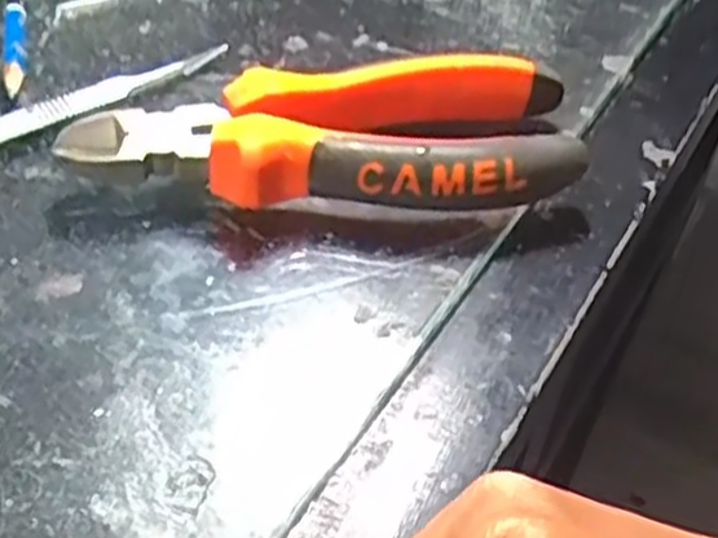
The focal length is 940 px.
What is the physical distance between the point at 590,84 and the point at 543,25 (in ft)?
0.136

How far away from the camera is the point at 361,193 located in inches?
10.59

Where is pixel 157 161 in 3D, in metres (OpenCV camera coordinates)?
(-0.058, -0.031, 0.270)

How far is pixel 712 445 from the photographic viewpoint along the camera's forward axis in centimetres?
107.0

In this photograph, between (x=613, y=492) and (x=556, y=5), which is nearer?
(x=556, y=5)

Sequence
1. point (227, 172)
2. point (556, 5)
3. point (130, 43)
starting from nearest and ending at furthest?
point (227, 172)
point (130, 43)
point (556, 5)

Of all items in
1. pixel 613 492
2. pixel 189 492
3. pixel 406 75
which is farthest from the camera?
pixel 613 492

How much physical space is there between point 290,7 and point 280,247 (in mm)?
129

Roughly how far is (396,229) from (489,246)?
1.12 inches

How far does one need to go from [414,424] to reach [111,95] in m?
0.156

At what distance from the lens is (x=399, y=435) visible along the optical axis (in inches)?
9.15

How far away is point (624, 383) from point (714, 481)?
164 millimetres

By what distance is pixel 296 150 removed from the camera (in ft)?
0.867

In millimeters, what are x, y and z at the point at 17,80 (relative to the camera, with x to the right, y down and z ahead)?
(-113, -62, 308)

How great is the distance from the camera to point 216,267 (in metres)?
0.263

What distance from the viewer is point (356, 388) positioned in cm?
24.0

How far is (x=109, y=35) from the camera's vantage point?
13.26 inches

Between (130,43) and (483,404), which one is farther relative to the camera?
(130,43)

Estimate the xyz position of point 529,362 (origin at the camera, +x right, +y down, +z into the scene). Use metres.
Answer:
(0.045, 0.025, 0.250)

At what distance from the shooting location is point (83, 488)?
0.216 m

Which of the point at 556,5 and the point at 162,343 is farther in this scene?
the point at 556,5

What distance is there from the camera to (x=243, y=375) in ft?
0.785

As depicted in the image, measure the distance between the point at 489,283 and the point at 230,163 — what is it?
81mm
